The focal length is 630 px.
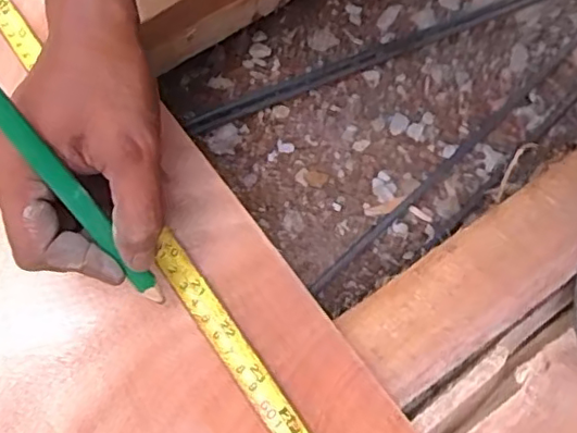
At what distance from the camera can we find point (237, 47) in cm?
51.8

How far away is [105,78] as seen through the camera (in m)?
0.266

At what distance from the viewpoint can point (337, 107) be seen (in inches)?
20.49

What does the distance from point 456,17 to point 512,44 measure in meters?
0.051

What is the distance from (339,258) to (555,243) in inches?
5.84

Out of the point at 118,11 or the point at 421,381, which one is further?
the point at 421,381

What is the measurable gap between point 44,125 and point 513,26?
0.445m

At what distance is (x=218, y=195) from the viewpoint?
1.155 feet

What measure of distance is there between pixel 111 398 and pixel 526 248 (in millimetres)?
237

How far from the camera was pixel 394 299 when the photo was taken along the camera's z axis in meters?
0.361

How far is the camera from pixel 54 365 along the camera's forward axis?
1.023 ft

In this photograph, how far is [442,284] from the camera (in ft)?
1.204

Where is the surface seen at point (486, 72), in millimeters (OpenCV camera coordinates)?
(162, -122, 549)

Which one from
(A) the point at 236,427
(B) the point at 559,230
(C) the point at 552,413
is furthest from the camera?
(B) the point at 559,230

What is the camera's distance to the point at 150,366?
318 millimetres

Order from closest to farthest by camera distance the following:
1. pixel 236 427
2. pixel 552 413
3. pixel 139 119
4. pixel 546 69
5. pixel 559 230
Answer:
pixel 139 119 → pixel 236 427 → pixel 552 413 → pixel 559 230 → pixel 546 69

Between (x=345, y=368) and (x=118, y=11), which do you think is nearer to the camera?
(x=118, y=11)

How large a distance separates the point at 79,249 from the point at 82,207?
0.019 meters

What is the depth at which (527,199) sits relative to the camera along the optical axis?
39.2 centimetres

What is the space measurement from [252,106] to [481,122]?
0.183 metres

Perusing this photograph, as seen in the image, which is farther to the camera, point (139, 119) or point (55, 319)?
point (55, 319)

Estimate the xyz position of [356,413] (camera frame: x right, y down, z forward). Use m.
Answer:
(0.030, 0.092, 0.325)

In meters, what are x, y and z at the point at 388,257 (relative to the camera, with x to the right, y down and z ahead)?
(0.070, 0.027, 0.484)
